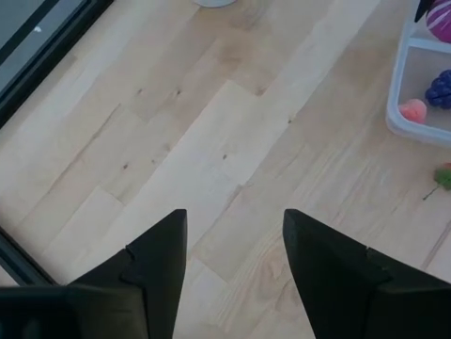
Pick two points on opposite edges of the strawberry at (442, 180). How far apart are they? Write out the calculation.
True size ≈ 2.4 cm
Edge pixels: (439, 167), (445, 189)
Size in the image = sqrt((445 - 439)^2 + (189 - 167)^2) = 23 px
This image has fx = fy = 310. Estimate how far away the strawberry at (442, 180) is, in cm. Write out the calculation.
Depth = focal length * true size / size in the image = 310 * 2.4 / 23 = 32.3 cm
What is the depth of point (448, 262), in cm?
29.3
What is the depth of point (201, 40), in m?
0.387
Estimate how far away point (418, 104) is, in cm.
30.5
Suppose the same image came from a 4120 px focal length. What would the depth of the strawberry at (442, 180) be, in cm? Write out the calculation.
Depth = focal length * true size / size in the image = 4120 * 2.4 / 23 = 429.9 cm
